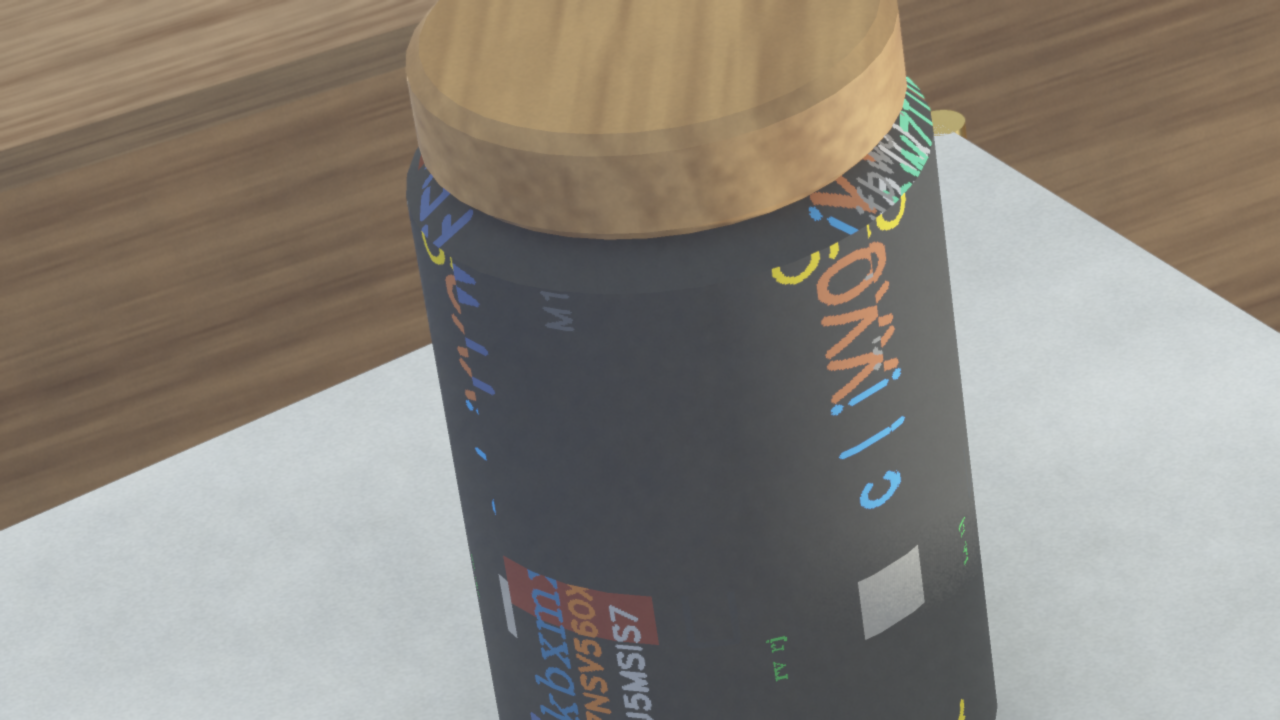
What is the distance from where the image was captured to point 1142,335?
2.484ft

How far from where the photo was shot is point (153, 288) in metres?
1.19

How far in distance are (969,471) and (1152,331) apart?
0.12 meters

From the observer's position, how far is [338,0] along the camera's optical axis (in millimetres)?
3633

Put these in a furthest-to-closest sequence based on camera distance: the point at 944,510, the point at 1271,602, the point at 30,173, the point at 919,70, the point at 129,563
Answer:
the point at 919,70 → the point at 30,173 → the point at 129,563 → the point at 1271,602 → the point at 944,510

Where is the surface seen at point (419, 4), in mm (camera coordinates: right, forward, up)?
(-163, 3611, 264)

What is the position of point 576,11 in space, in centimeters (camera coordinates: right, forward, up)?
(-0.8, 62.0, 4.4)

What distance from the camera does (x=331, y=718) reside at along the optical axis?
0.70 metres

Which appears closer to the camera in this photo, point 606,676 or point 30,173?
point 606,676

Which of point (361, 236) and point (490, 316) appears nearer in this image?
point (490, 316)

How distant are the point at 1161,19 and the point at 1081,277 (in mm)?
509

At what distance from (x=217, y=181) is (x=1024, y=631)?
522 mm

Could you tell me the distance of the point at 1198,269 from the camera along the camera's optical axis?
1.32m

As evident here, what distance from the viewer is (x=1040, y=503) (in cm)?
72.2

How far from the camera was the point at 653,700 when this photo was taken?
24.89 inches

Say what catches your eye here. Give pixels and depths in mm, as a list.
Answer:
- jar [698, 359]: 603 mm

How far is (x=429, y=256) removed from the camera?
618mm

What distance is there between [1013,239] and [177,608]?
153 millimetres
